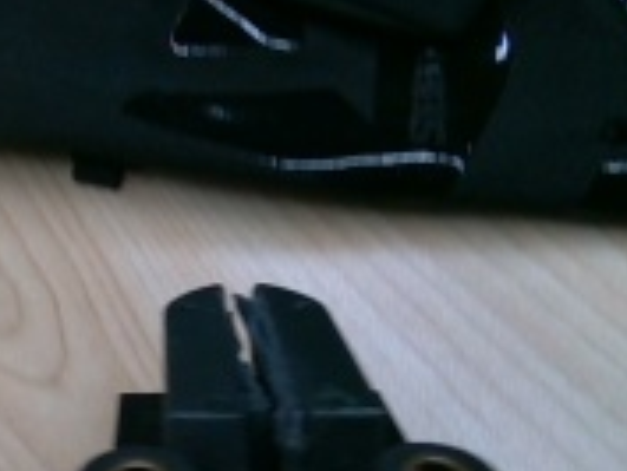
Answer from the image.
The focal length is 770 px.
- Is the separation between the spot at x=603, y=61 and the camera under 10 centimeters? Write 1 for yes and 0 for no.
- 0
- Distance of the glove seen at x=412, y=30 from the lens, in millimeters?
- 165 millimeters
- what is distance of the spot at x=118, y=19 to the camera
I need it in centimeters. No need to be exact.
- 16 centimeters
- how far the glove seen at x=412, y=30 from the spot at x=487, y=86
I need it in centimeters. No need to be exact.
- 2 centimeters
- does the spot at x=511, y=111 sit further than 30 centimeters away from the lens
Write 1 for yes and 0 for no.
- 0
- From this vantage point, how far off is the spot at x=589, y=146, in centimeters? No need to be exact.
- 15 centimeters
